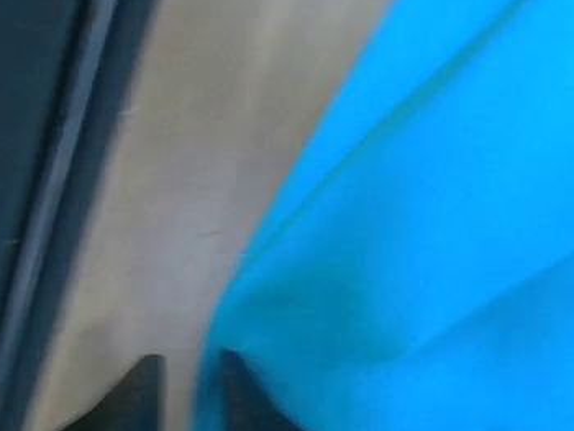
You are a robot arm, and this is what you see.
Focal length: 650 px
I'd like the distance from the camera to the spot at (x=563, y=117). Measure in centimeters. Roughly is fine.
Answer:
~16 centimetres
Range to the spot at (x=409, y=76)? Measure in centimeters. Roughly is fine.
Answer:
~17 centimetres
Let me know the depth of the spot at (x=361, y=292). Measure in centimeters. Roughly is fine.
Answer:
~17 centimetres
camera to the spot at (x=136, y=299) distance pls
Measure in centimeters. Roughly is fine.
Answer:
~19 centimetres
